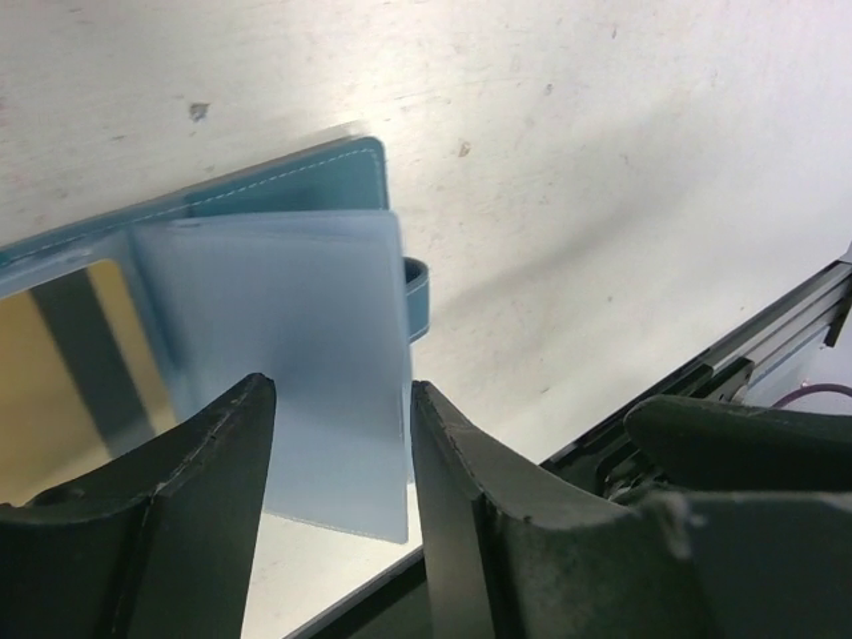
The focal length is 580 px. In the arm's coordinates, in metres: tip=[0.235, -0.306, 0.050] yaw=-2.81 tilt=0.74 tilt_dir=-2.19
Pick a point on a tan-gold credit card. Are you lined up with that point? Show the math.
Tan-gold credit card: pixel (15, 393)
Spot straight below the gripper: (339, 392)
Offset right in the image ≈ -0.069 m
Offset up in the image ≈ 0.010 m
Image right, in the arm's axes = (cos(yaw), sin(yaw)) = (cos(-2.81), sin(-2.81)) = (-0.946, -0.326)
Image up, in the arm's axes = (-sin(yaw), cos(yaw)) = (0.326, -0.946)
Move = offset right × image right + offset up × image up = -0.069 × (-0.946, -0.326) + 0.010 × (0.326, -0.946) = (0.069, 0.013) m
Goal = tip + move = (0.235, -0.306) + (0.069, 0.013) = (0.304, -0.293) m
Length of the move = √(0.069² + 0.013²) = 0.070 m
Lined up (within 0.02 m)? 0.070 ≥ 0.02, so no
